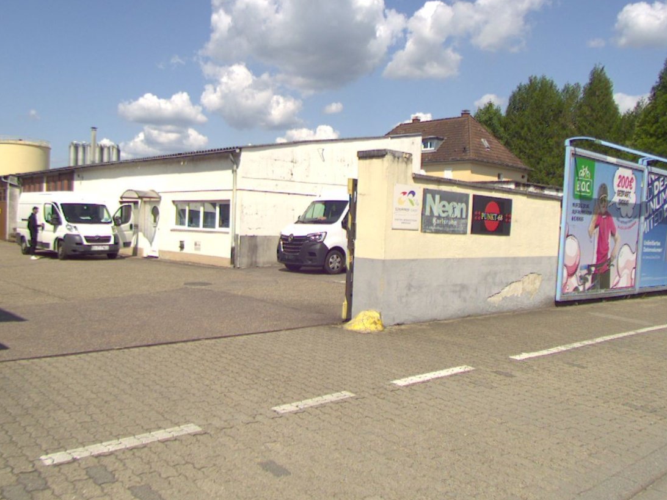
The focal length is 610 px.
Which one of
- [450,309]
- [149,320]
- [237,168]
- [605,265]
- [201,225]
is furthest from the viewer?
[201,225]

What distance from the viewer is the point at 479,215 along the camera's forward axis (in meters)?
9.78

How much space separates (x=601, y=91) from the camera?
174 ft

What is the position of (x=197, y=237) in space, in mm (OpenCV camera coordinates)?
(-4634, -423, 20245)

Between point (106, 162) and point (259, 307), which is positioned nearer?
point (259, 307)

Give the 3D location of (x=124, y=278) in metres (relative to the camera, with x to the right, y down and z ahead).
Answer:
(-5.09, 0.66, 14.37)

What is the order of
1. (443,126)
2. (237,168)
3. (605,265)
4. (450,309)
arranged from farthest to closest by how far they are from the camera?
(443,126) → (237,168) → (605,265) → (450,309)

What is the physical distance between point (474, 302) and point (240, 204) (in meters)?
10.2

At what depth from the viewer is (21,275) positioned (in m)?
14.6

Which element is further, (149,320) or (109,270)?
(109,270)

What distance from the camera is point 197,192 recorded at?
2019 centimetres

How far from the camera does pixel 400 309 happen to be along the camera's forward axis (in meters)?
8.55

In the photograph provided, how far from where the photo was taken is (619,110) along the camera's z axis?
52877 millimetres

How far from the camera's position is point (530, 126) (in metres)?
58.0

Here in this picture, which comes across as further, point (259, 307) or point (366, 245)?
point (259, 307)

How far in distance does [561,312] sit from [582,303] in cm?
199

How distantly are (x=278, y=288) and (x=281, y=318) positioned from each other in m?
4.36

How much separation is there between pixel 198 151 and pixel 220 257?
3.54m

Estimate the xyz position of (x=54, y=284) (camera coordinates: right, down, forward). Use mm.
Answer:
(-6107, 721, 12827)

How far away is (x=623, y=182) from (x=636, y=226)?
1.20 meters

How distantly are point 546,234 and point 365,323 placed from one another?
4.94m

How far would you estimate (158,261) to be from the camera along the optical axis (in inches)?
808

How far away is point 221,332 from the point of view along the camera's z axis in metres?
7.37
